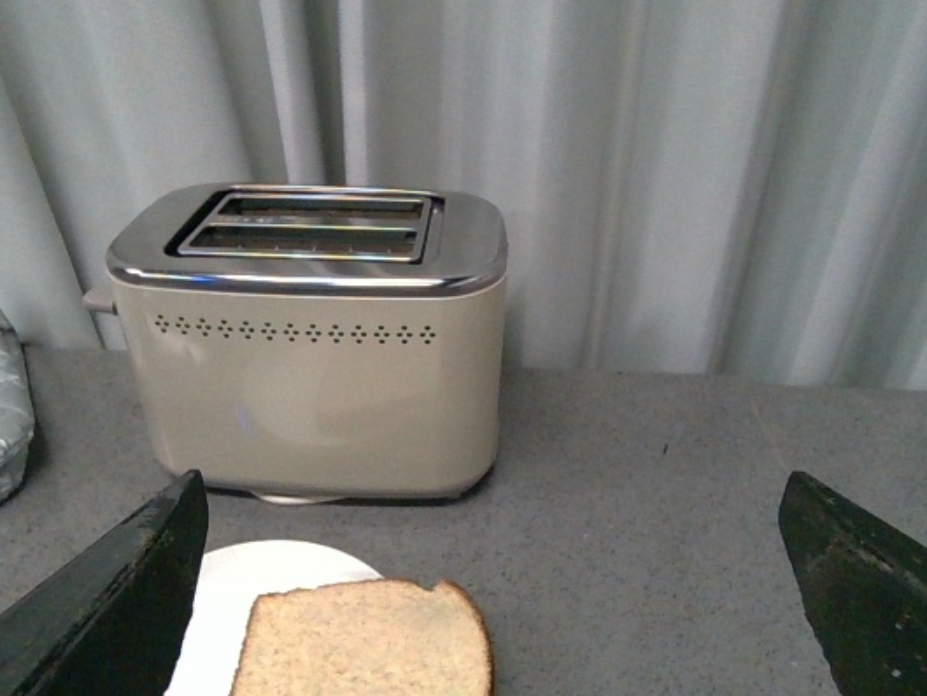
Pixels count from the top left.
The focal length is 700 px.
[INFO] shift to point the jaws at the bread: left: 0.03 m, down: 0.26 m
[INFO] the toaster lateral side relative to the gripper: left
[INFO] the bread forward distance from tips along the tool axis: 0.15 m
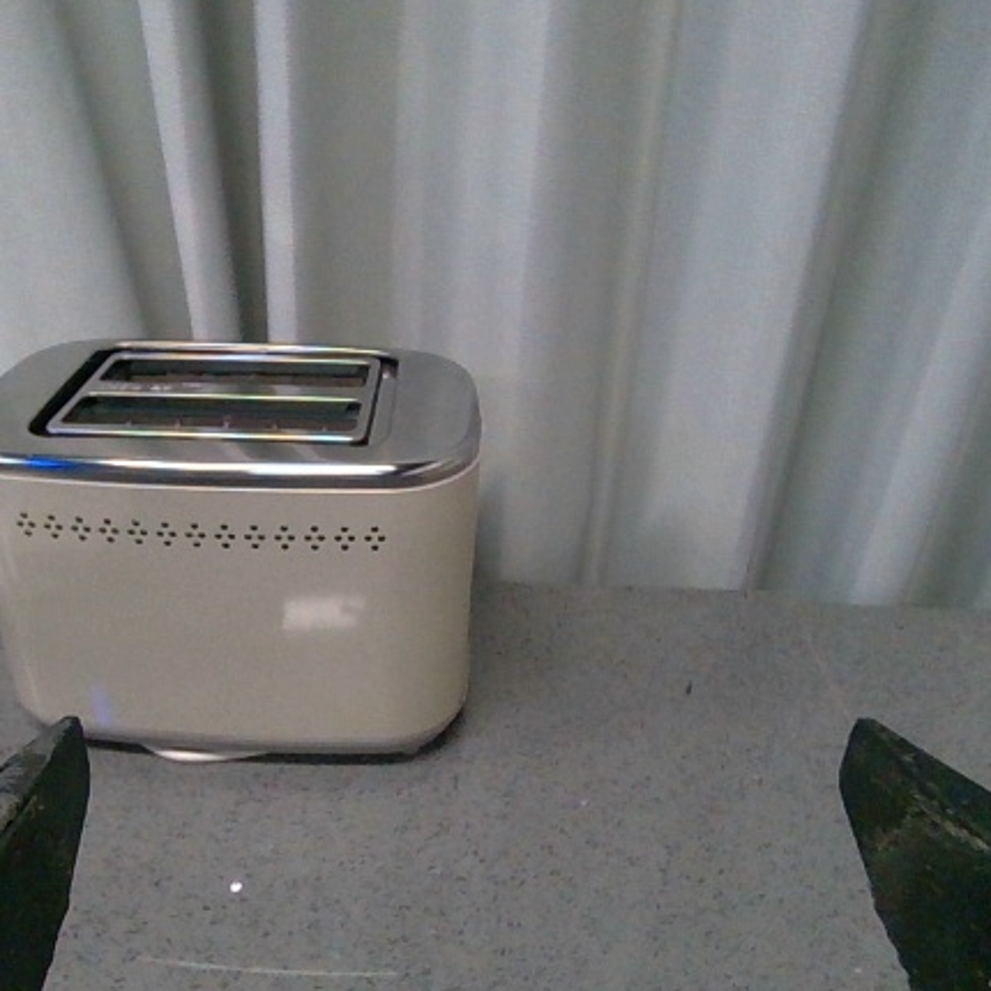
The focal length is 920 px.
[INFO] the toaster lateral side relative to the gripper: left
[INFO] the toaster forward distance from tips along the tool axis: 0.28 m
